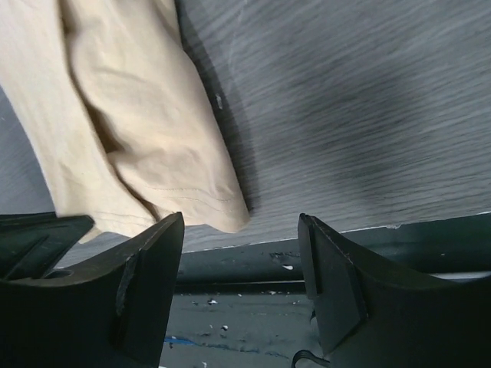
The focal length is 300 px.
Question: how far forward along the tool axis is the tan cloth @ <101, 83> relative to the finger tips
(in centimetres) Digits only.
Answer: 9.0

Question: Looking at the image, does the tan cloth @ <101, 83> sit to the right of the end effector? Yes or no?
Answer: no

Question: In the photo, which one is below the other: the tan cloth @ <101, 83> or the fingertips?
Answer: the fingertips

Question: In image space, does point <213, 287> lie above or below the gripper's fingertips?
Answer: below

